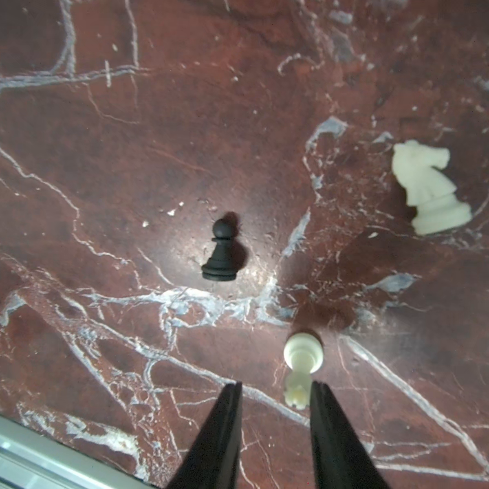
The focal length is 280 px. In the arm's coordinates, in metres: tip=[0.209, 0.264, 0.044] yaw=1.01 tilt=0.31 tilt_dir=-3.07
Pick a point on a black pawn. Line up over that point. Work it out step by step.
Black pawn: at (220, 270)
Going straight down, the gripper lands at: (288, 344)
Offset right in the picture: about -0.027 m
Offset up in the picture: about 0.035 m
Picture right, in the arm's axes = (cos(yaw), sin(yaw)) = (cos(1.01), sin(1.01)) = (0.532, 0.847)
Picture up, in the arm's axes = (-sin(yaw), cos(yaw)) = (-0.847, 0.532)
Move = offset right * picture right + offset up * picture up = -0.027 * (0.532, 0.847) + 0.035 * (-0.847, 0.532) = (-0.044, -0.004) m
Target = tip + move = (0.209, 0.264) + (-0.044, -0.004) = (0.165, 0.260) m
Distance to move = sqrt((-0.044)^2 + (-0.004)^2) = 0.044 m
Lined up before the move (within 0.02 m)? 0.044 >= 0.02, so no
